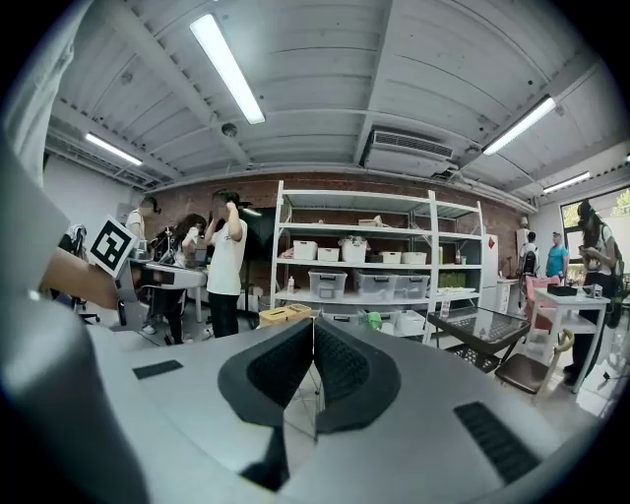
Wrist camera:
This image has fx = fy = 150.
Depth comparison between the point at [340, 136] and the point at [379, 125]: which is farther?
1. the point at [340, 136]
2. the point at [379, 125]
1
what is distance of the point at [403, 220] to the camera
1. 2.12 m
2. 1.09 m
1
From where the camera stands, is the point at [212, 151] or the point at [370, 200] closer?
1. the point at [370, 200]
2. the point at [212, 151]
1
